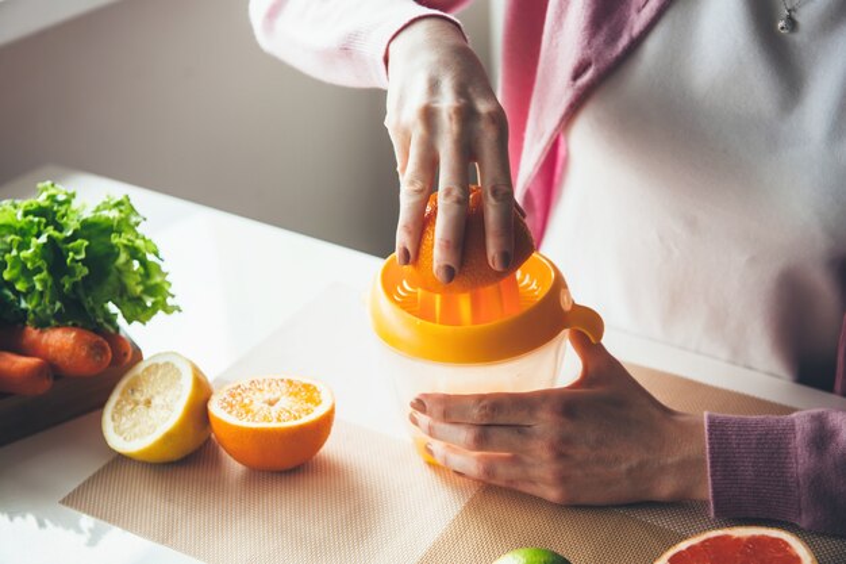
### Do you know how wide the halved orange at (272, 421) is?
Options: 0.300 m | 0.076 m | 0.038 m | 0.151 m
0.076 m

### Would you say the lemon half at (158, 410) is wider than 0.03 m?
Options: Yes | No
Yes

### Quick check: how far is the lemon half at (158, 410) from the halved orange at (272, 421)?
Options: 0.043 m | 0.081 m
0.081 m

